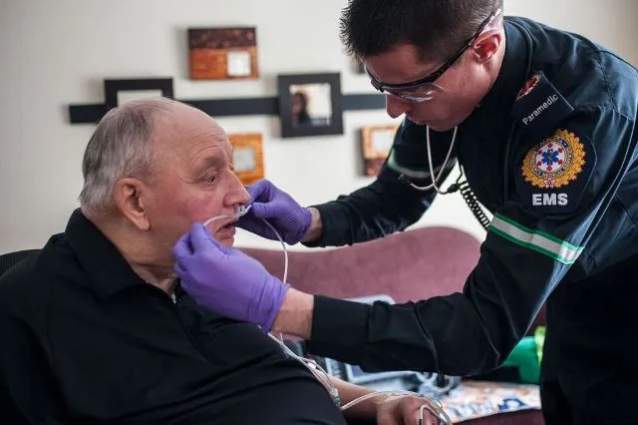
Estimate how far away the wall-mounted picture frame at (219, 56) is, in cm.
279.3
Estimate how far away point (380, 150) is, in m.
3.016
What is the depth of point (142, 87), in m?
2.705
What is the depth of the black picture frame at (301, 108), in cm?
289.6
